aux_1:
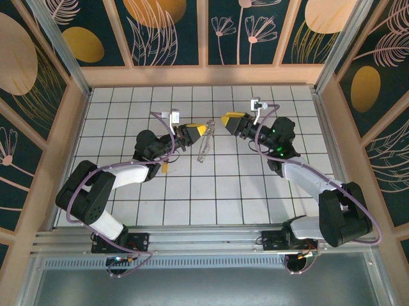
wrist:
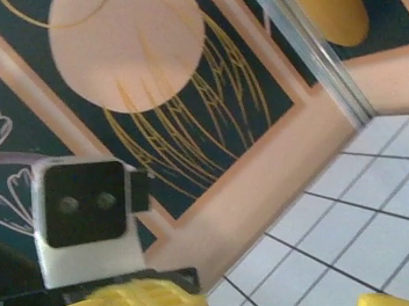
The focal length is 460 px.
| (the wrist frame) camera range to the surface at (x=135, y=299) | 18.8 cm |
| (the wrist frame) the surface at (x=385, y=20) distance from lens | 67.1 cm |
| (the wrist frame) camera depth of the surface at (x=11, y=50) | 71.4 cm |
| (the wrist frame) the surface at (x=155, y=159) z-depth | 78.4 cm |
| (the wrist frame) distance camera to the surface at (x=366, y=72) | 80.1 cm |
